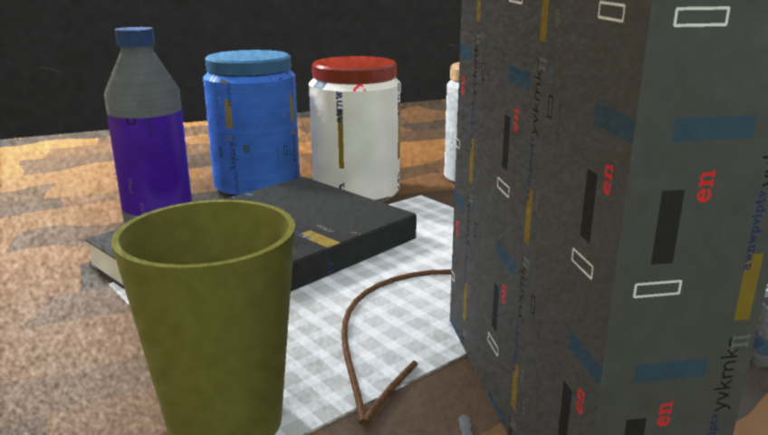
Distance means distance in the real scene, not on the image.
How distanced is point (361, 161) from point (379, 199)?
4.4cm

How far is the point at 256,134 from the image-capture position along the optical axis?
2.114 feet

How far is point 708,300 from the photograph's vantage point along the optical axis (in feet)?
0.749

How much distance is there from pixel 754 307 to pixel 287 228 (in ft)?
0.642

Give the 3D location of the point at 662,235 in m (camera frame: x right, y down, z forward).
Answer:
(0.089, 0.006, 0.216)

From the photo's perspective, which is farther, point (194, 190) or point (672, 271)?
point (194, 190)

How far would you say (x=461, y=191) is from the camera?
39.6 cm

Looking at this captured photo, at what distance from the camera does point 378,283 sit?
0.487 meters

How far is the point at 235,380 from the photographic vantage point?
11.93 inches

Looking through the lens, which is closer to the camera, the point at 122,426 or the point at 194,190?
the point at 122,426

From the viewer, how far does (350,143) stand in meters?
0.625

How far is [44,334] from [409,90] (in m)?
0.781

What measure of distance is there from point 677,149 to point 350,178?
449 mm

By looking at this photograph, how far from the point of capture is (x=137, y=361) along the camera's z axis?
1.325 feet

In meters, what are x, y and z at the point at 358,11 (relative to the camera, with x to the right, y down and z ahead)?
(-0.040, -0.316, 1.031)

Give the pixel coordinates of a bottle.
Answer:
(146, 128)

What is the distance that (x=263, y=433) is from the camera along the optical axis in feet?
1.076

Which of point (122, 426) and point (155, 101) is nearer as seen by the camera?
point (122, 426)

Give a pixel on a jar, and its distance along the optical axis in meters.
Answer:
(356, 125), 0.619 meters
